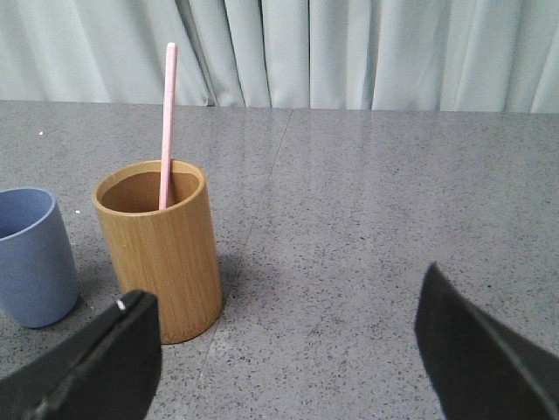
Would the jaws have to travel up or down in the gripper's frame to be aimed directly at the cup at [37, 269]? down
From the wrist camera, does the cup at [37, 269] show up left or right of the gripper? left
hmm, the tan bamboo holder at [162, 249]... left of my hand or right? left
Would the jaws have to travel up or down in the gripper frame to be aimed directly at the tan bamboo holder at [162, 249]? down
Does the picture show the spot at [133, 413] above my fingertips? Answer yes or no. no
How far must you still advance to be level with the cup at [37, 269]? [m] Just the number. 0.200
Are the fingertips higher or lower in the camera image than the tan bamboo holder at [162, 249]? lower
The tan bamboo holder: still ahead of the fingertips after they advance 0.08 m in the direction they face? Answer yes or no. yes
